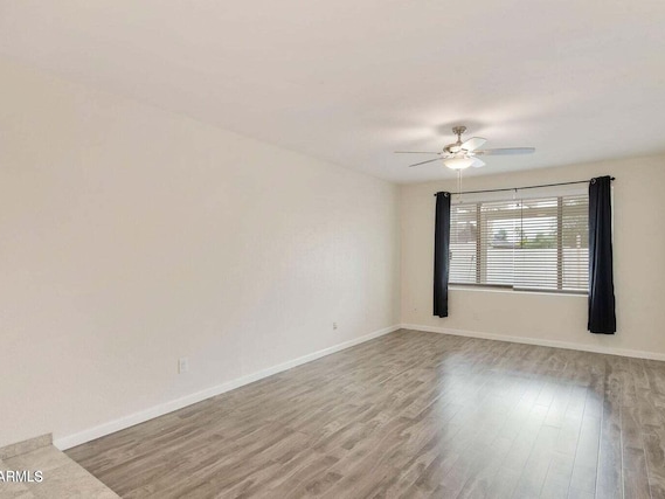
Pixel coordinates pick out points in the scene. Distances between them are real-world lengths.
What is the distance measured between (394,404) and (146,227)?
2.63 metres

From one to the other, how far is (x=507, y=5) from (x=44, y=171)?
3.01 meters

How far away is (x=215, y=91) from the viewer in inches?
118

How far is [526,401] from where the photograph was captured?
11.8 feet

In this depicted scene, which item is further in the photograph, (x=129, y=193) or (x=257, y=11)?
(x=129, y=193)

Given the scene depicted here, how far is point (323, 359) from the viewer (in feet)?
16.4

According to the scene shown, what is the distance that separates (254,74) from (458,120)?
1.92 metres

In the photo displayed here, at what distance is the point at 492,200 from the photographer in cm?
618

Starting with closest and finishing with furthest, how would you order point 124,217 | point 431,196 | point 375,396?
1. point 124,217
2. point 375,396
3. point 431,196

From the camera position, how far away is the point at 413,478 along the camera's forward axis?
2345 mm

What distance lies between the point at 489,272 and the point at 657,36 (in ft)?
14.6

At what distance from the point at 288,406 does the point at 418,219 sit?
4350mm

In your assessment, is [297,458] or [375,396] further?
[375,396]

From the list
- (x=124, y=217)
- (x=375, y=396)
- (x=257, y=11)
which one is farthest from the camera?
(x=375, y=396)

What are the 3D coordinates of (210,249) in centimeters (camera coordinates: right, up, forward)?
(-116, 0, 373)

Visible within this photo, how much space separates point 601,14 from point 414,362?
3.86m

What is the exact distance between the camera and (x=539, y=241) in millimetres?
5823

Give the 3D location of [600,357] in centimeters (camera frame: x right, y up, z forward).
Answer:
(351, -141, 510)

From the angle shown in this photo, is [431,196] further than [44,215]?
Yes

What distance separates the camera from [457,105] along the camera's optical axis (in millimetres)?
3225

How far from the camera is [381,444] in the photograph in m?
2.75

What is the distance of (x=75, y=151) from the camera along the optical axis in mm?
2812

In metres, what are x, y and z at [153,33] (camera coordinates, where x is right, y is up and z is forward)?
(-1.01, 1.22, 2.21)
